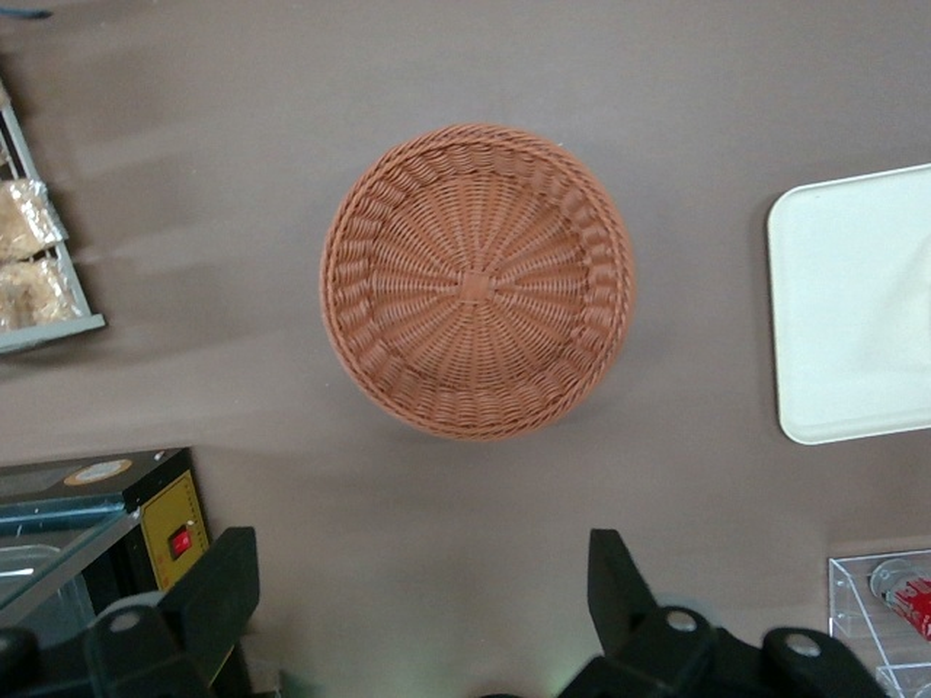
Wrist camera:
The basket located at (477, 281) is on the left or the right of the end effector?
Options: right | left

right

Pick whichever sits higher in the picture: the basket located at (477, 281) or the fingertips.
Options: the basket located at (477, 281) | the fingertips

the basket located at (477, 281)

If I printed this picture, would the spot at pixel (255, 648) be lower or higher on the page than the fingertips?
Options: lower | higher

lower

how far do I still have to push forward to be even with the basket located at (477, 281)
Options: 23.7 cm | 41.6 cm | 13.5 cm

41.6 cm

